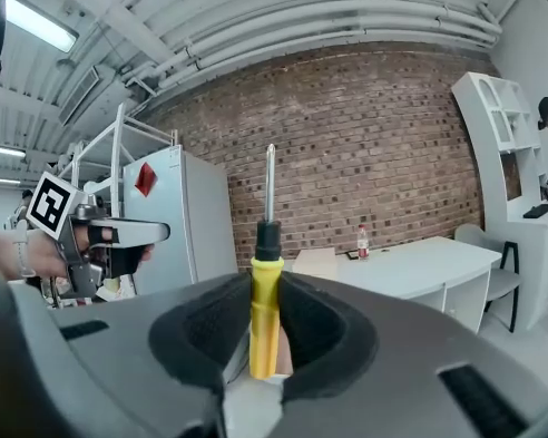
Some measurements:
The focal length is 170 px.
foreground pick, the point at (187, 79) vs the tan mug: no tan mug in view
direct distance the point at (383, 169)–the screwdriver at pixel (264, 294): 1398 millimetres
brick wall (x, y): (379, 156)
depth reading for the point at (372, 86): 1077 millimetres
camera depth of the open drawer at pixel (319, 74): not in this picture
